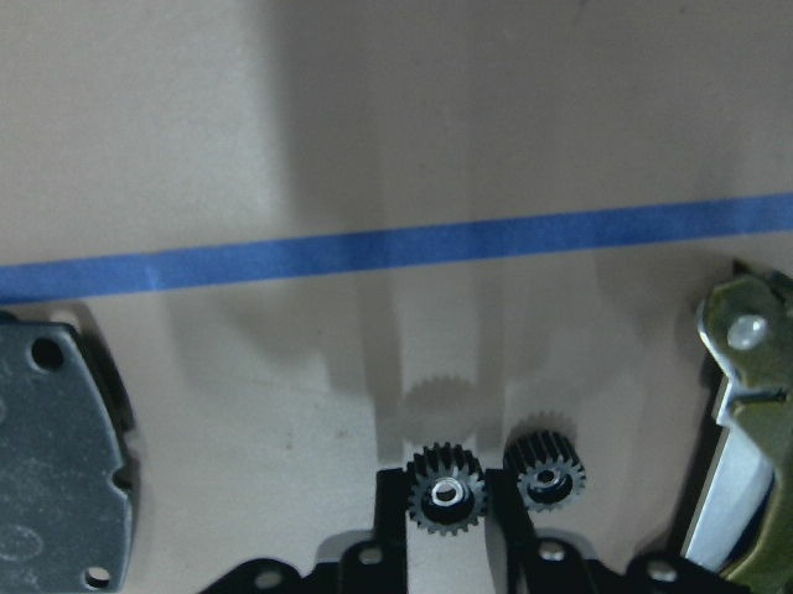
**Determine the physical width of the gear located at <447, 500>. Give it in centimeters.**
2.0 centimeters

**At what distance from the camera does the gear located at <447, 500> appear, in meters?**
0.156 meters

